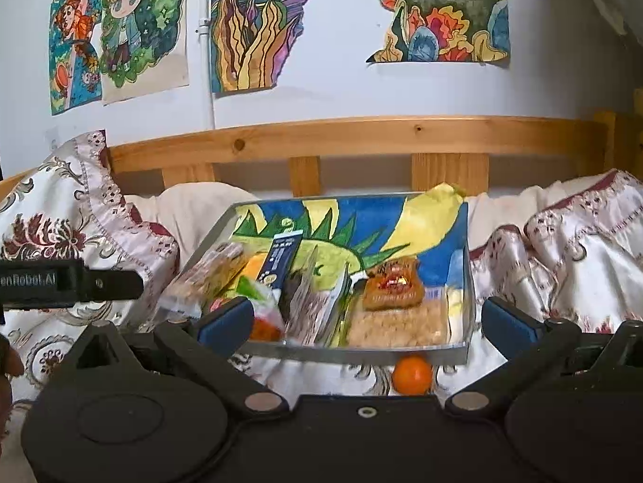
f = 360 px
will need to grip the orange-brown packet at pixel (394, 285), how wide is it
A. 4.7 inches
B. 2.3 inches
B
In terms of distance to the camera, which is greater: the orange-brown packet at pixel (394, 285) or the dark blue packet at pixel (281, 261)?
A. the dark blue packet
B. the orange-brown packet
A
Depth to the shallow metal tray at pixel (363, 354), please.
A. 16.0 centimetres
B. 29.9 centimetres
B
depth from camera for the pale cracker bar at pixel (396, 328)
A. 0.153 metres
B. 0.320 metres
B
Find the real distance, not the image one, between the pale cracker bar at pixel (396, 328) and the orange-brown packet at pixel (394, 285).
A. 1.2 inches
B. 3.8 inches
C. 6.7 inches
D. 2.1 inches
D
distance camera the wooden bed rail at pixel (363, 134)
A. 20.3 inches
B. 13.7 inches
A
